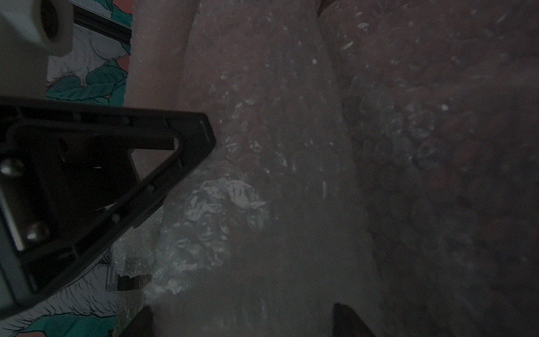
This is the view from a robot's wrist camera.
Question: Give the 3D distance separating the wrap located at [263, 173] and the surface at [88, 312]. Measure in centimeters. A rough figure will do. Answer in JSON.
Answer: {"result_cm": 63}

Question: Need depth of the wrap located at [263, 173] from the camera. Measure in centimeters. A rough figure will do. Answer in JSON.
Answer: {"result_cm": 10}

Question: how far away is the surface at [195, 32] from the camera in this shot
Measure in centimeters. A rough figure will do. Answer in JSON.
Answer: {"result_cm": 13}

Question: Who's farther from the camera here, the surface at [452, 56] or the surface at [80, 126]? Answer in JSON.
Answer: {"result": "surface at [452, 56]"}

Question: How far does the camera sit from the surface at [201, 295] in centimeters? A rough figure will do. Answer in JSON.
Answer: {"result_cm": 8}

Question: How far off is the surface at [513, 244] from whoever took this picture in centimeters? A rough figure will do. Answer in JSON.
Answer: {"result_cm": 9}

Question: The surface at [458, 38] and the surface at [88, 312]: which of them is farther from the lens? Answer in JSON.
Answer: {"result": "surface at [88, 312]"}

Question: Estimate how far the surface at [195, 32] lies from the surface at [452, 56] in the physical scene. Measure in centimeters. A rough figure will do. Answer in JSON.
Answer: {"result_cm": 12}

